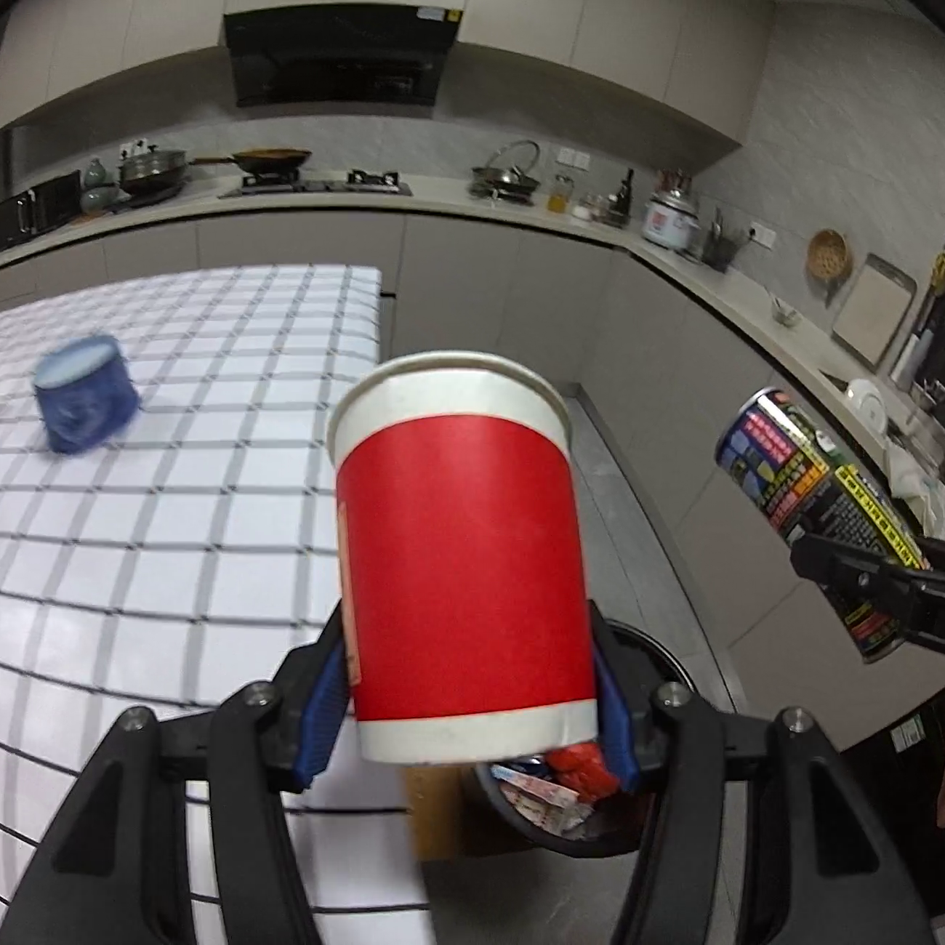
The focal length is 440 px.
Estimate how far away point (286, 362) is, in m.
0.311
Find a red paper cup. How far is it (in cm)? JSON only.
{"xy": [466, 615], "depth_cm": 7.6}
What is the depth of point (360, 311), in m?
0.397
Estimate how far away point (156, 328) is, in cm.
32.9
